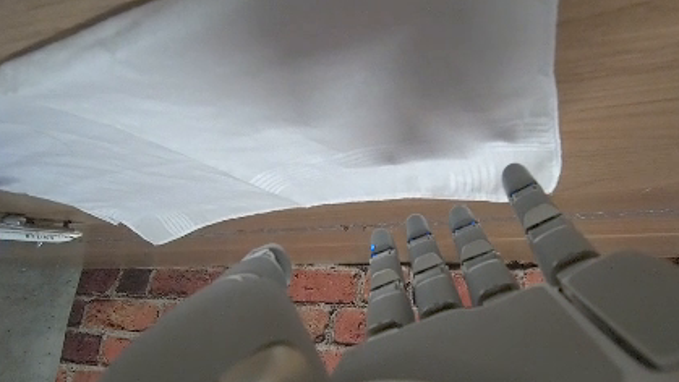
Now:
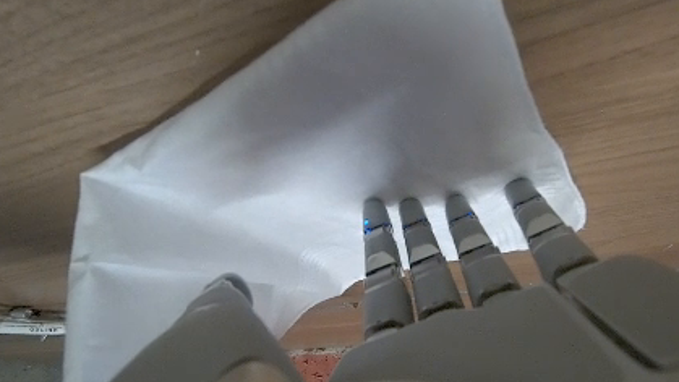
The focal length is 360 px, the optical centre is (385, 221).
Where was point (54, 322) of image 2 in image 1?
[49, 230]
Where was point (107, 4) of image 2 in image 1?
out of view
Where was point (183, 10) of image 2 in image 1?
out of view
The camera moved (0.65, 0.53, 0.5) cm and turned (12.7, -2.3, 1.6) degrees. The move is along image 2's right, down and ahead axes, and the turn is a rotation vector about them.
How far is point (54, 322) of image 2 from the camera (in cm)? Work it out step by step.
In image 1: (49, 230)
Lens distortion: small, but non-square pixels can throw off triangulation
Depth by eye ≈ 36.9 cm
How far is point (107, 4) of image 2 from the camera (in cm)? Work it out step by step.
In image 1: out of view, so can't triangulate
Depth by eye ≈ 9.6 cm
